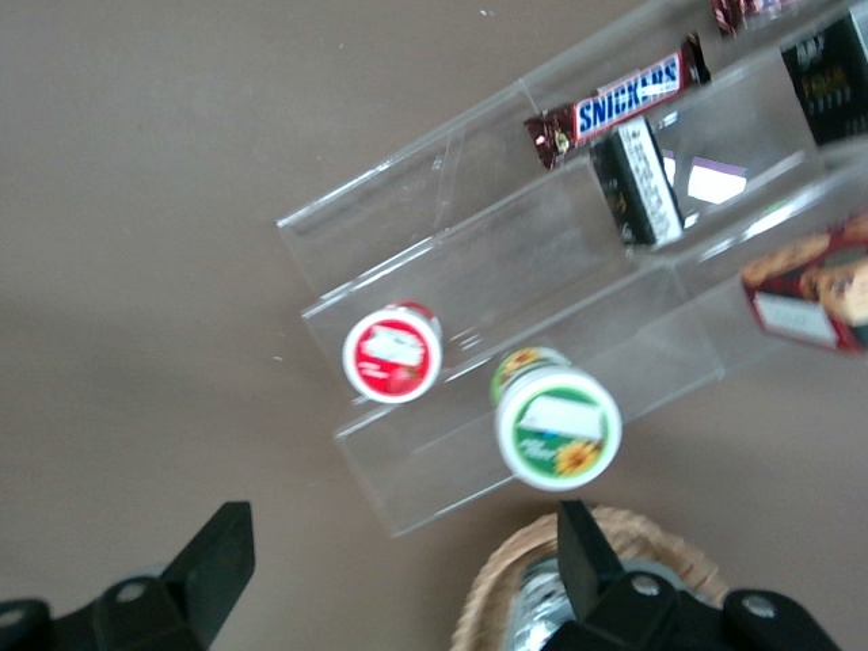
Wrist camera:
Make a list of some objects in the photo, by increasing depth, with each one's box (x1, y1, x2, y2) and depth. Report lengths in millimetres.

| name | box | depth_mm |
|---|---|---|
| red cookie box | [741, 212, 868, 354] | 243 |
| chocolate bar | [525, 34, 711, 168] | 405 |
| silver foil package | [502, 557, 575, 651] | 421 |
| wicker basket | [452, 506, 728, 651] | 454 |
| clear acrylic display stand | [278, 0, 868, 534] | 456 |

